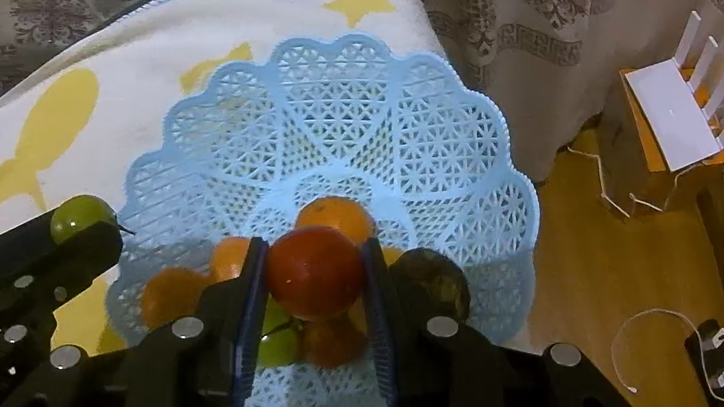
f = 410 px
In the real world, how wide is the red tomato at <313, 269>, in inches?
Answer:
1.1 inches
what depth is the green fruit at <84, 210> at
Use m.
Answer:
0.143 metres
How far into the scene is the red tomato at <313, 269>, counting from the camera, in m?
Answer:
0.104 metres
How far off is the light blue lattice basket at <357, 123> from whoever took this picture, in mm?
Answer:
232 millimetres
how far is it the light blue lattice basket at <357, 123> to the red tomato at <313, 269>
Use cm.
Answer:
13.9 centimetres
